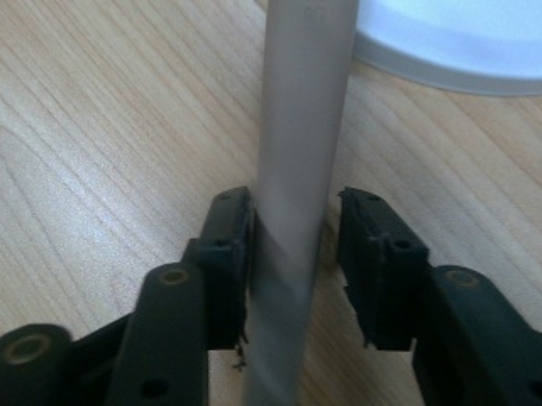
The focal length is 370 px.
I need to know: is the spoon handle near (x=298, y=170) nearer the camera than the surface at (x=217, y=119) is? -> yep
